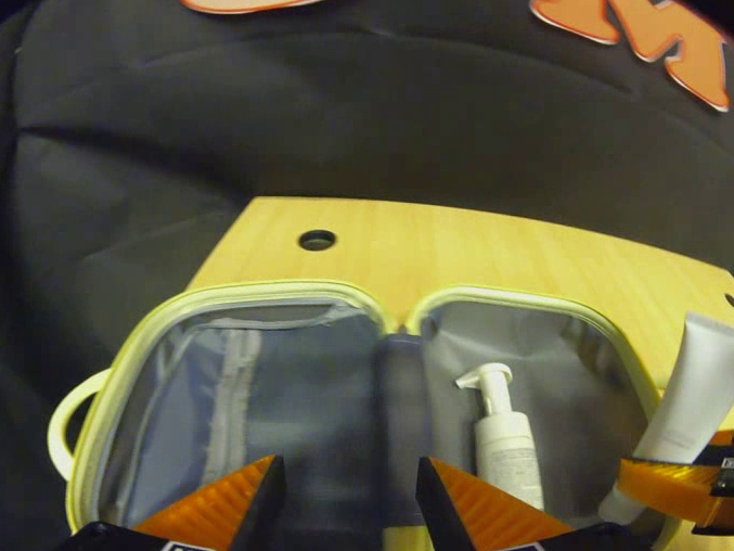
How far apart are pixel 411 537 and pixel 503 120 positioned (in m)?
0.558

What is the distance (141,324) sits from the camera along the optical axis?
26.0 cm

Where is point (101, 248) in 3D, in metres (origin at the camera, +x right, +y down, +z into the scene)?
(-0.523, -0.084, 0.543)

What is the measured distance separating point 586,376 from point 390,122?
0.444m

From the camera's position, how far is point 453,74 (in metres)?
0.390

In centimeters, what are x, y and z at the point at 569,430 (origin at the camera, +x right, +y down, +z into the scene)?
(18.8, 15.0, 24.6)

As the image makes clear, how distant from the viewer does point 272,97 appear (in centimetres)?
42.4

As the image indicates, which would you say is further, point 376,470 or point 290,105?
point 290,105

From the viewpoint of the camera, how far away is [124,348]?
0.780 ft

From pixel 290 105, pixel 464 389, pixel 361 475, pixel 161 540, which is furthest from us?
pixel 290 105

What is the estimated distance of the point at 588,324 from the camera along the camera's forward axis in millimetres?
300

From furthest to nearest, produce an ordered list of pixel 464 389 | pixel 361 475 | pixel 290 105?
pixel 290 105 → pixel 464 389 → pixel 361 475

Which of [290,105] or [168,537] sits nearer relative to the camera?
[168,537]

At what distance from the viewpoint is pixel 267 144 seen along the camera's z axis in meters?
0.496

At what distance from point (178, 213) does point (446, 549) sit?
0.693 meters

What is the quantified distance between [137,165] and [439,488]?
26.20 inches

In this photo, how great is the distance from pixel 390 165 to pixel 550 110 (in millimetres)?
276

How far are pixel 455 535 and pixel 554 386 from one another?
0.887 feet

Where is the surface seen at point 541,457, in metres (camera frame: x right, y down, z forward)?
(0.152, 0.167, 0.229)

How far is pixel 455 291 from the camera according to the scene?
317 millimetres

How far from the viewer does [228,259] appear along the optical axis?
0.507m

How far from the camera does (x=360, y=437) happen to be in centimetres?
22.8

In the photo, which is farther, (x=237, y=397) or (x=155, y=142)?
(x=155, y=142)
